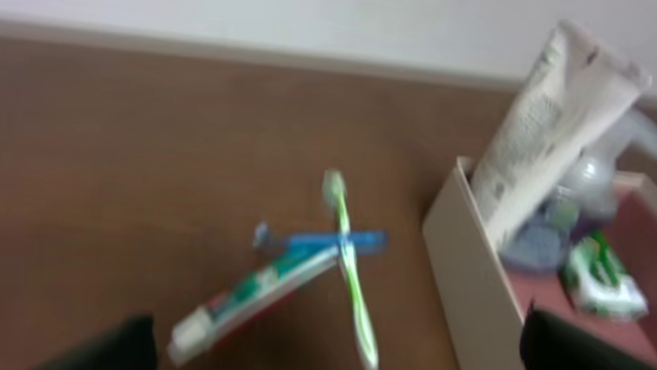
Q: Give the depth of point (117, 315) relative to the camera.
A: From the lens, point (117, 315) is about 27.7 cm away.
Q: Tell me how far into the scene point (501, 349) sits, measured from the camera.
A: Relative to the camera, point (501, 349) sits at a depth of 23.5 cm.
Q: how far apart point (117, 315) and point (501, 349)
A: The distance of point (117, 315) from point (501, 349) is about 26.6 cm.
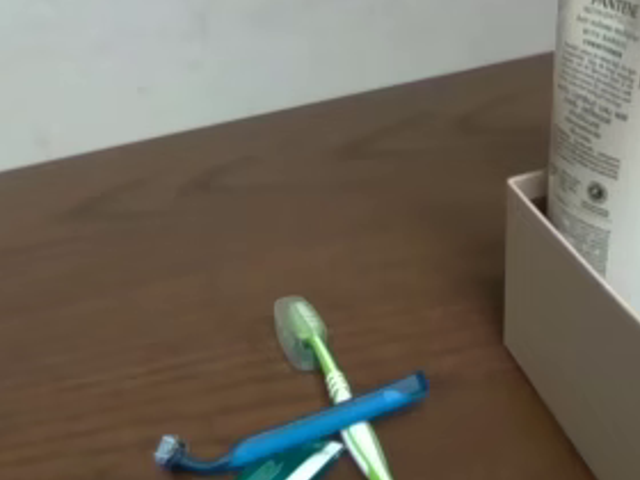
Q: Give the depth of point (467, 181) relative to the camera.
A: From the lens, point (467, 181) is about 50.0 cm away.
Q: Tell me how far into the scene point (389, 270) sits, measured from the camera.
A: Relative to the camera, point (389, 270) sits at a depth of 42.8 cm.
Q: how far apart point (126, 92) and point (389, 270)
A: The distance of point (126, 92) from point (389, 270) is about 29.1 cm.
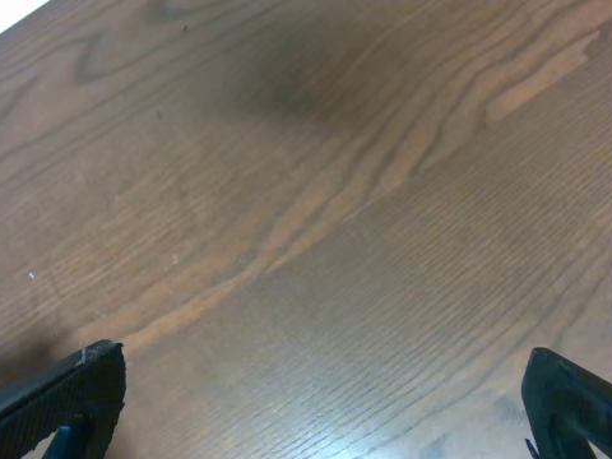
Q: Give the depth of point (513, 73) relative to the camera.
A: From the lens, point (513, 73) is about 34.6 cm away.
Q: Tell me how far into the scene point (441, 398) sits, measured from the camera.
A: Relative to the camera, point (441, 398) sits at a depth of 31.9 cm.
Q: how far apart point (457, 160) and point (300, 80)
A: The distance of point (457, 160) from point (300, 80) is about 15.4 cm.
